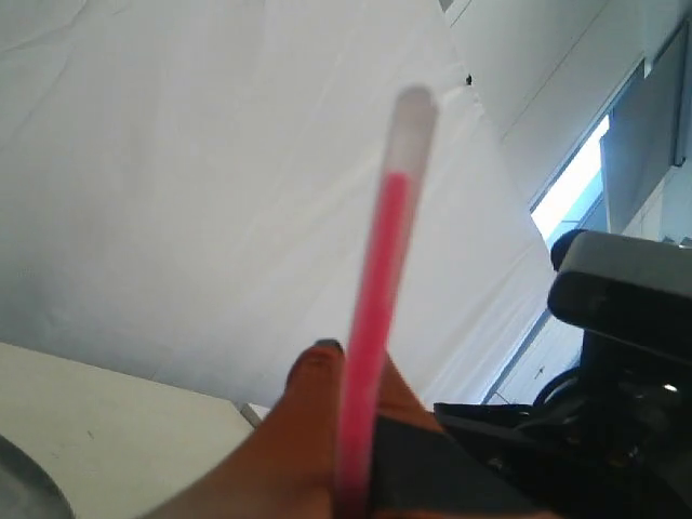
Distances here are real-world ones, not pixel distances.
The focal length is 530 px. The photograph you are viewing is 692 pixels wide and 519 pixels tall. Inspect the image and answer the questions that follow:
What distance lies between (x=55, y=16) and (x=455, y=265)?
0.813 meters

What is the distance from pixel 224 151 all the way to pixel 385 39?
0.307 metres

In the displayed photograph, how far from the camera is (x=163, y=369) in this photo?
0.810 meters

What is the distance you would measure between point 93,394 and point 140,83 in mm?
376

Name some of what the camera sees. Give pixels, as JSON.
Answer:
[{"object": "thin pink stick", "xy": [380, 303]}]

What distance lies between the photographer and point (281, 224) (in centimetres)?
83.7

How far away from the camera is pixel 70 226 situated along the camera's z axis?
0.661 metres

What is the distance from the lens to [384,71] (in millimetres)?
842

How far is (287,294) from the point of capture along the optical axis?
890 millimetres

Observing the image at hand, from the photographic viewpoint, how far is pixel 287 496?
2.42 inches

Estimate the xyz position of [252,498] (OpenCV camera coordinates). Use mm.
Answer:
(-10, 30, 61)

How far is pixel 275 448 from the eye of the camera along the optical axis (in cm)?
7.4

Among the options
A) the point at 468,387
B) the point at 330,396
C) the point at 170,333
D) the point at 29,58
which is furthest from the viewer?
the point at 468,387

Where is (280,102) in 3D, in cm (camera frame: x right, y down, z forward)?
(-9.1, -19.1, 76.2)

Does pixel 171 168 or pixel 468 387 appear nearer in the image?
pixel 171 168

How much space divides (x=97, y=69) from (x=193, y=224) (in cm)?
23.1

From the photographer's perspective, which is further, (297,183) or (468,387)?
(468,387)

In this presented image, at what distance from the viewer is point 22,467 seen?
0.406 m
